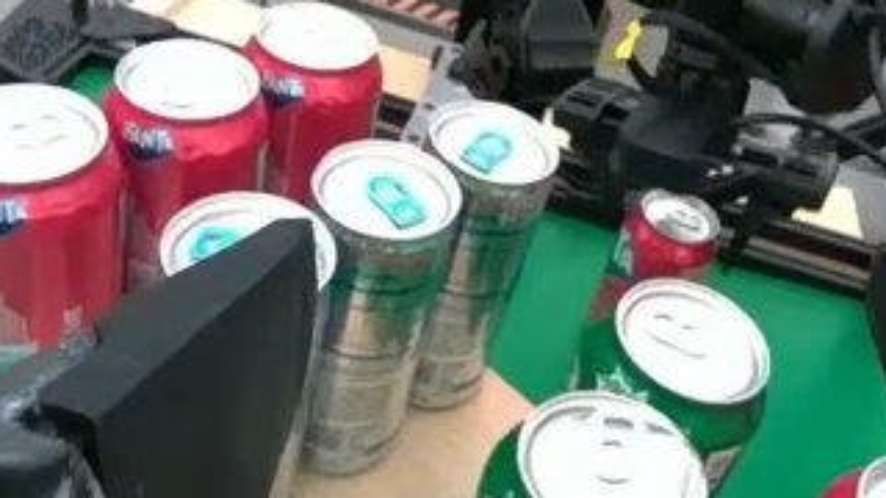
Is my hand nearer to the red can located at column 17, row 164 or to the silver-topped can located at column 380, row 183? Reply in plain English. Pretty sure it's the silver-topped can.
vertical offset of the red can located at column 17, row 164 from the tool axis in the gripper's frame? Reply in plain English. For the arm to point straight at the red can located at column 17, row 164, its up/down shift in the gripper's frame is 0.061 m down.
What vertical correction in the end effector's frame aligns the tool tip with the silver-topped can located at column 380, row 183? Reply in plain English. For the arm to point straight at the silver-topped can located at column 380, row 183, its up/down shift in gripper coordinates is 0.074 m down.
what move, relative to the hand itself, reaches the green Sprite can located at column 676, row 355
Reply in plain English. Should be 0.046 m to the right, 0.121 m down and 0.158 m forward.
